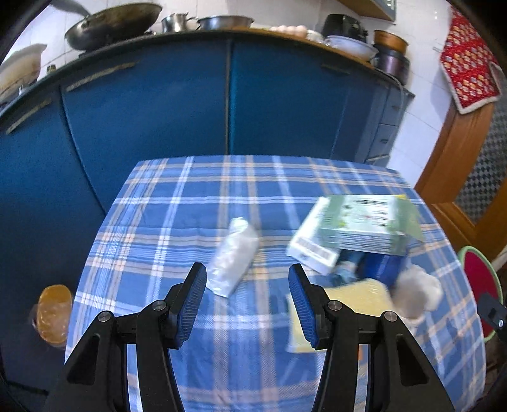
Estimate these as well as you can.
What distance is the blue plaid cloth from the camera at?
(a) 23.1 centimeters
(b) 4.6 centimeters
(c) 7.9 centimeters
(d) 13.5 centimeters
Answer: a
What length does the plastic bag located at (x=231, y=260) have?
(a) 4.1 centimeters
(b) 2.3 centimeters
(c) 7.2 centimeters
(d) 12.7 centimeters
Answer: c
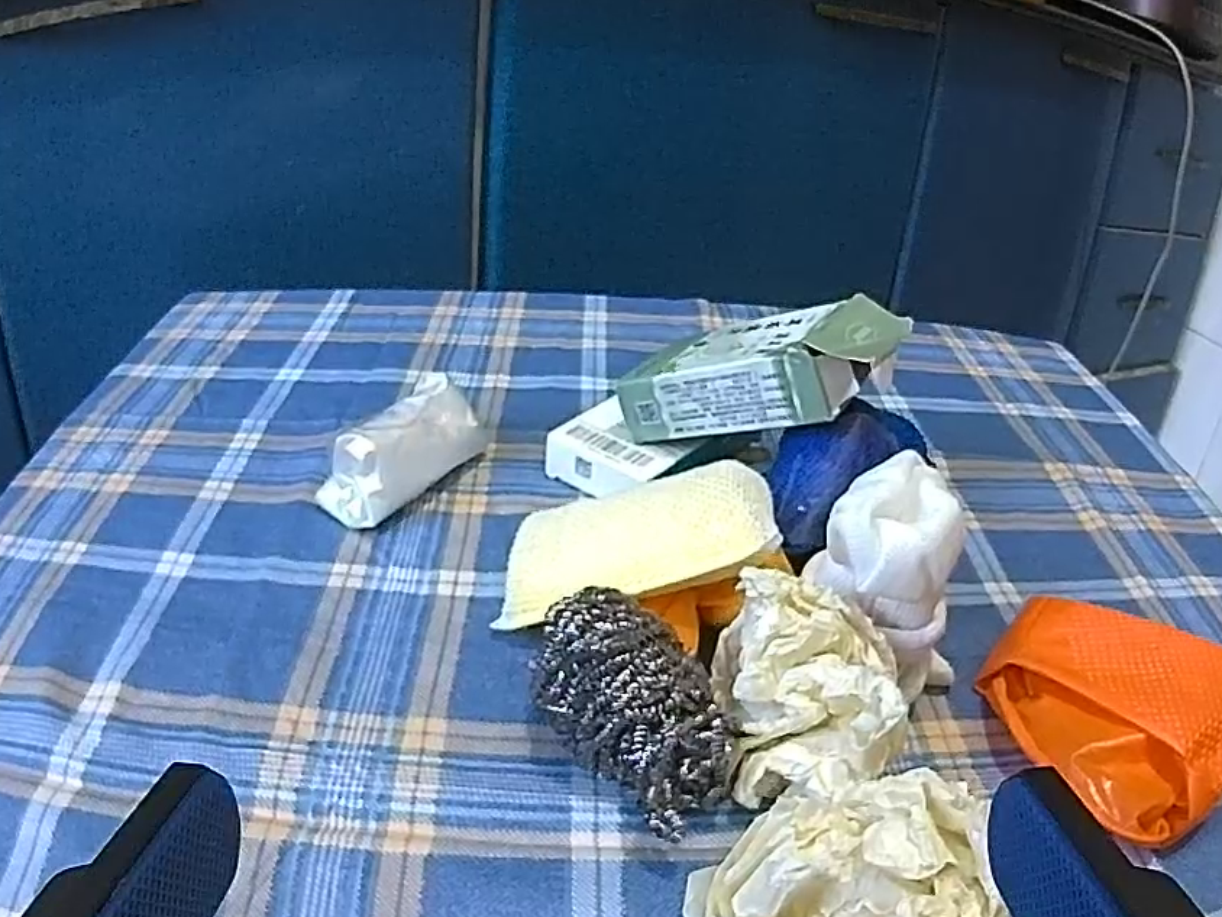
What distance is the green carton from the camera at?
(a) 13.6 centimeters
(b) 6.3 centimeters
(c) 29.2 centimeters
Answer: c
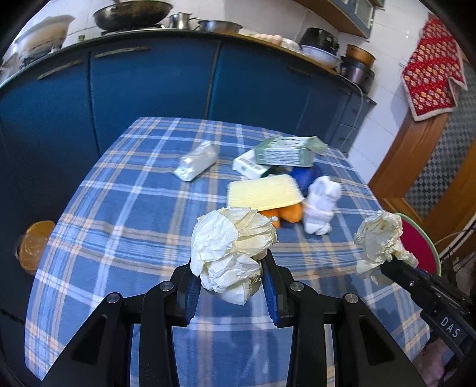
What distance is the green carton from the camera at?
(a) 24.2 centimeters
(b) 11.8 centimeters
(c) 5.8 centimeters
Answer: a
